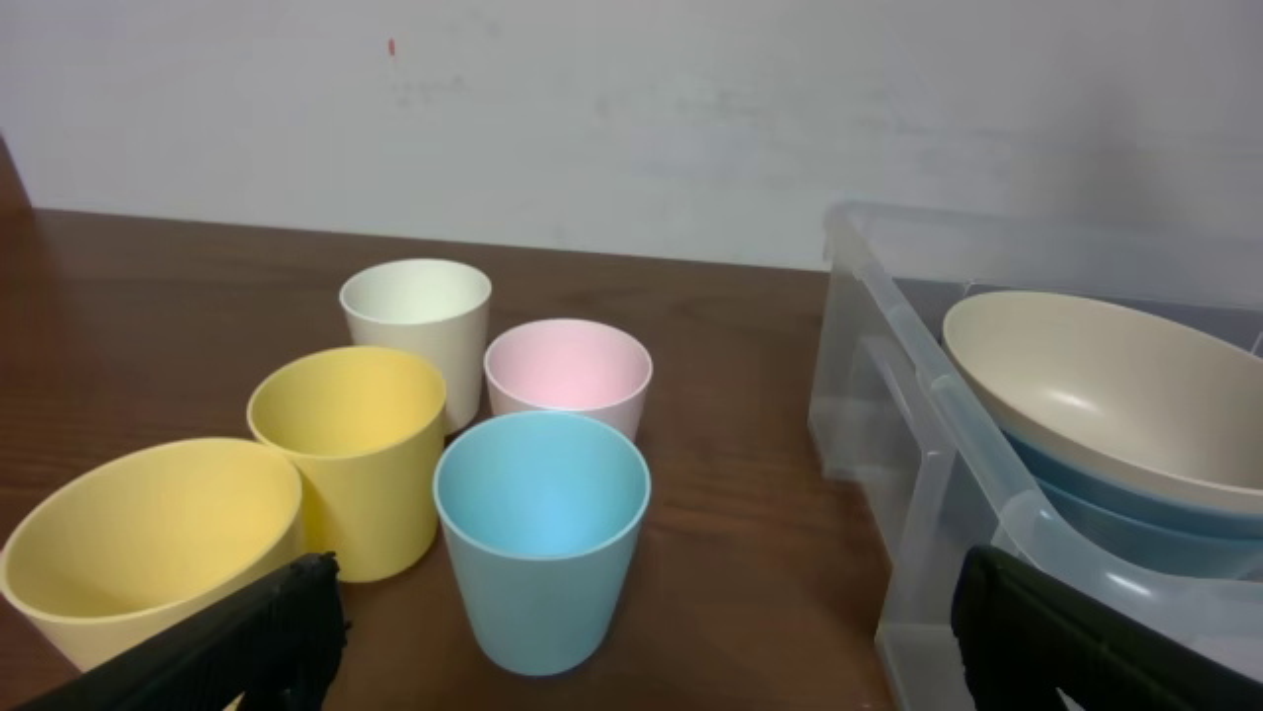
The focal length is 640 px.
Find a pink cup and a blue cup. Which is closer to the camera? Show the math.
Pink cup: pixel (563, 364), depth ~ 33.5 cm
Blue cup: pixel (541, 476), depth ~ 27.3 cm
Depths: 27.3 < 33.5
Closer: blue cup
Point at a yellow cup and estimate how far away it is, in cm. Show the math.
Pixel: (344, 411)
Endpoints: (322, 352), (421, 554)
Apparent span = sqrt((421 - 322)**2 + (554 - 352)**2) = 225 px
Actual span ~ 10.1 cm
Depth = focal length * actual span / apparent span = 640 * 10.1 / 225 = 28.7 cm
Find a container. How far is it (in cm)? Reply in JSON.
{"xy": [1190, 287], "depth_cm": 38.0}
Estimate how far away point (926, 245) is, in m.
0.370
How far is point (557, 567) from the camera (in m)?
0.202
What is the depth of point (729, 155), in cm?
56.2
